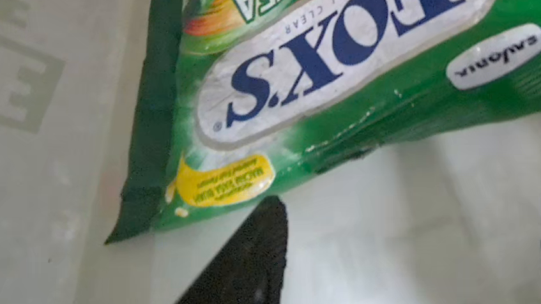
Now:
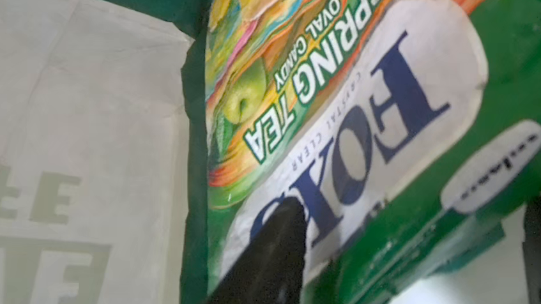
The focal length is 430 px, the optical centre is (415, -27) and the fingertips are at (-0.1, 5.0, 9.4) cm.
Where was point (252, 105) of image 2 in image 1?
out of view
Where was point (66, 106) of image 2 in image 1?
out of view
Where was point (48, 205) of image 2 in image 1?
[7, 6]
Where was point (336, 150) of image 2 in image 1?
[339, 22]
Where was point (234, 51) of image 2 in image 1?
out of view
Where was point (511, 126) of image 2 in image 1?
[516, 26]
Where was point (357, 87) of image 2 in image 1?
out of view
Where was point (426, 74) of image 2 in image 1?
out of view
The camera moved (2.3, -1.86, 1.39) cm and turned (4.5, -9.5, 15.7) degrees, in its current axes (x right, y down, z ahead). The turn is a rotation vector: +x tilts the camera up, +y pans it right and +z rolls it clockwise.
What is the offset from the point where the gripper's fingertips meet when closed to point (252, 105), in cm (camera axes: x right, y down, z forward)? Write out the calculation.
Same point in image 1: out of view, so can't triangulate
Depth by eye ≈ 13.7 cm
Right of the camera ≈ -5.1 cm
Down from the camera ≈ 3.9 cm
From the fingertips = (right, down, depth) − fingertips = (-5.1, 3.9, 13.7) − (-0.1, 5.0, 9.4) = (-5.0, -1.1, 4.3) cm
Between the fingers? no
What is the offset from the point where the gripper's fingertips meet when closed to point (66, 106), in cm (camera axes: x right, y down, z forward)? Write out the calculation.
Same point in image 1: out of view, so can't triangulate
Depth by eye ≈ 16.9 cm
Right of the camera ≈ -13.7 cm
Down from the camera ≈ 4.8 cm
From the fingertips = (right, down, depth) − fingertips = (-13.7, 4.8, 16.9) − (-0.1, 5.0, 9.4) = (-13.6, -0.2, 7.5) cm
Between the fingers? no
